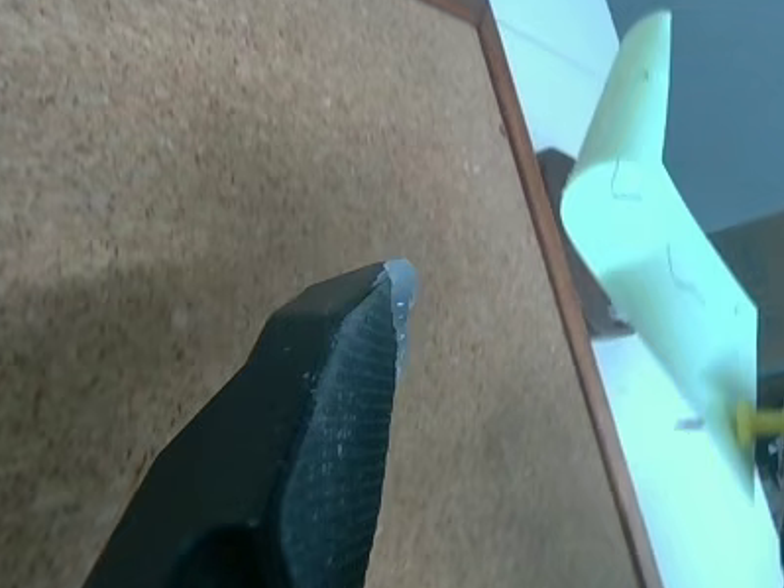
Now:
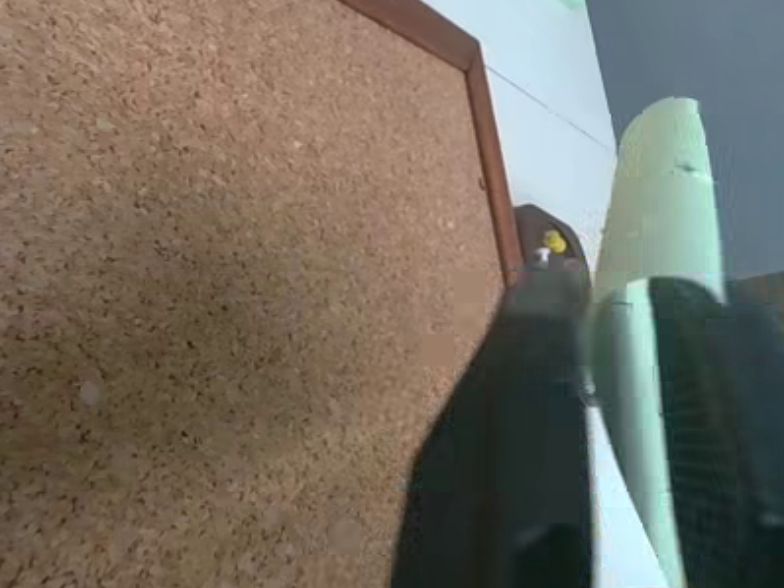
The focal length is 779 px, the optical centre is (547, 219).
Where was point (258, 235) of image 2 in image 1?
[303, 183]
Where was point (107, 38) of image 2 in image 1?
[154, 17]
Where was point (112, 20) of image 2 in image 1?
[157, 1]
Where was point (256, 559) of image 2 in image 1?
hidden
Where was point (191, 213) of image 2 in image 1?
[244, 166]
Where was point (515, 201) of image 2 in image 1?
[536, 145]
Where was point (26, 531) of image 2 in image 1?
[145, 430]
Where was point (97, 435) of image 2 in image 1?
[189, 354]
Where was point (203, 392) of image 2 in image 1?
hidden
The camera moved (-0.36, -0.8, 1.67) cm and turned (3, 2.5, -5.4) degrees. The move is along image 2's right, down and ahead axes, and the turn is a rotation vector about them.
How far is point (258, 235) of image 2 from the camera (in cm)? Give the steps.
In image 1: (303, 183)
Lens distortion: small
Corrected for the turn = (303, 183) rotated by (-3, -2.5, 5.4) degrees = (268, 199)
Disparity in y = 199 - 235 = -36 px
Pixels from centre = 199 - 219 = -20 px
Depth = (focal length * move down - pixels from centre * move ahead) / disparity = (779 * (-0.8) - (-20) * 1.67) / (-36) = (-623.2 - (-33.4)) / (-36) = -589.8 / (-36) = 16.4 cm
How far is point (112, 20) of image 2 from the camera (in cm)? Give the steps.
In image 1: (157, 1)
Lens distortion: small
Corrected for the turn = (157, 1) rotated by (-3, -2.5, 5.4) degrees = (140, 3)
Disparity in x = 140 - 112 = 28 px
Pixels from centre = 140 - 547 = -407 px
Depth = (focal length * move right - pixels from centre * move ahead) / disparity = (779 * (-0.36) - (-407) * 1.67) / 28 = (-280.44 - (-679.69)) / 28 = 399.25 / 28 = 14.3 cm
